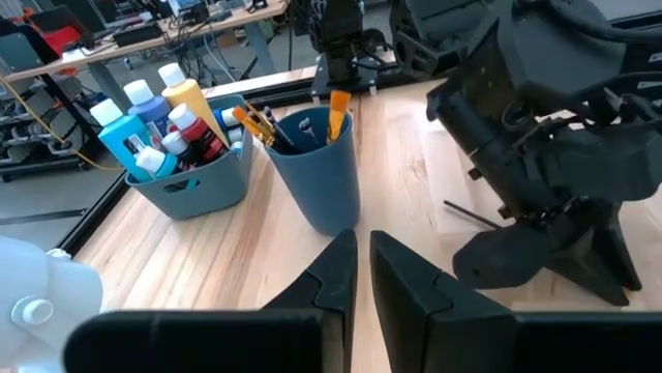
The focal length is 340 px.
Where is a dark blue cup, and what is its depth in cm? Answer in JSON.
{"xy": [314, 165], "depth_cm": 29.4}
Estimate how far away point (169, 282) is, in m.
0.377
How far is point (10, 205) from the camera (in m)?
2.439
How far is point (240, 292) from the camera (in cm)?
34.3
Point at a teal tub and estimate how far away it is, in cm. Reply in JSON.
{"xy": [191, 187], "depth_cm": 41.2}
